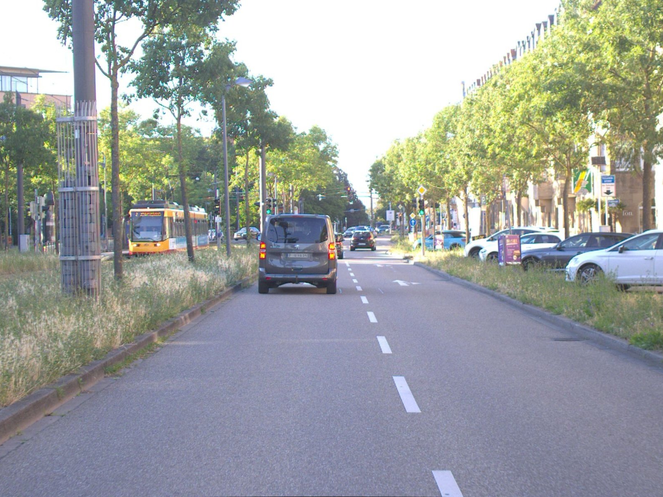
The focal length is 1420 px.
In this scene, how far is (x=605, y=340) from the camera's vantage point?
2032 centimetres

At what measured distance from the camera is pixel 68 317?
1625cm

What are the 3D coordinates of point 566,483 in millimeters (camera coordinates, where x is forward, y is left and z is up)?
(8703, -1435, -1428)

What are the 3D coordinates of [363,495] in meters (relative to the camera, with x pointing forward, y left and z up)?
(8.12, -0.18, -1.40)

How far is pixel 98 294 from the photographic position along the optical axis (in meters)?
18.8

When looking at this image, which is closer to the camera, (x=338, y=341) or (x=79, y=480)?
(x=79, y=480)

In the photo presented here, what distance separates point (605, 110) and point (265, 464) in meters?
31.9

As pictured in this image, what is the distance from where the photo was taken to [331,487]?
8401 millimetres

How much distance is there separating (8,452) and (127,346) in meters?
6.67

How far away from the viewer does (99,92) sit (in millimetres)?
19202

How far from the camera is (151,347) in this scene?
685 inches

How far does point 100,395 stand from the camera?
42.9 ft

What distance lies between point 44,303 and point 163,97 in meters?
21.0

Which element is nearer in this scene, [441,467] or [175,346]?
[441,467]

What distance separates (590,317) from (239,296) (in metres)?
10.2

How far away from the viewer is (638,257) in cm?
3174

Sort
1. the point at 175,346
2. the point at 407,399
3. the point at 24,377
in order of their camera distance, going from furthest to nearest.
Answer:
the point at 175,346, the point at 407,399, the point at 24,377

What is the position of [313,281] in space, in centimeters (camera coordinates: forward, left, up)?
(3243, 40, -74)

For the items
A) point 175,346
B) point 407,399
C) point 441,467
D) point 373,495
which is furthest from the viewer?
point 175,346

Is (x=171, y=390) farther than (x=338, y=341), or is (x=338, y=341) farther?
(x=338, y=341)

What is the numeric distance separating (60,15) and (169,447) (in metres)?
15.6

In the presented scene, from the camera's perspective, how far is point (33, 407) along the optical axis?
1087 cm

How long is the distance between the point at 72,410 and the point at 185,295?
10979 millimetres
